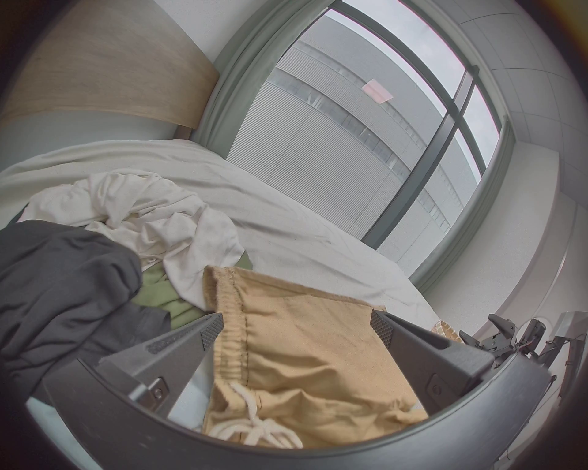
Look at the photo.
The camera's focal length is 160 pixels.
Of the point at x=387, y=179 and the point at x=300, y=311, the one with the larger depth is the point at x=387, y=179.
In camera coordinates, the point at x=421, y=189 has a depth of 1059 mm.
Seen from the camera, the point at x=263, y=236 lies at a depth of 378 mm.
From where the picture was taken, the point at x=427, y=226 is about 1236 mm away.
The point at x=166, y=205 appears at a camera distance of 171 mm.
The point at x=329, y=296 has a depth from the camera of 322 mm.
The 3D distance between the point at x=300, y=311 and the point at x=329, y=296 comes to 98 mm.
